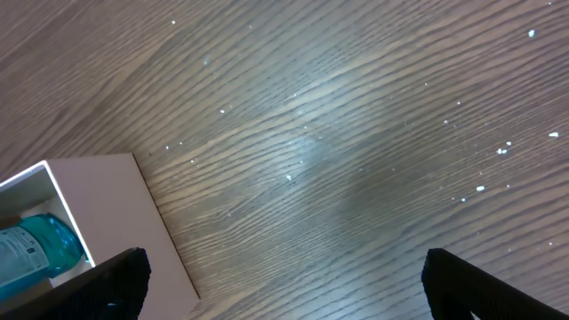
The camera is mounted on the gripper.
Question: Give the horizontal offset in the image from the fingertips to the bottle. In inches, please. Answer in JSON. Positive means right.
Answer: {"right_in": -10.4}

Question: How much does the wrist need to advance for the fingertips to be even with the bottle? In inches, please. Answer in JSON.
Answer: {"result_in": 6.7}

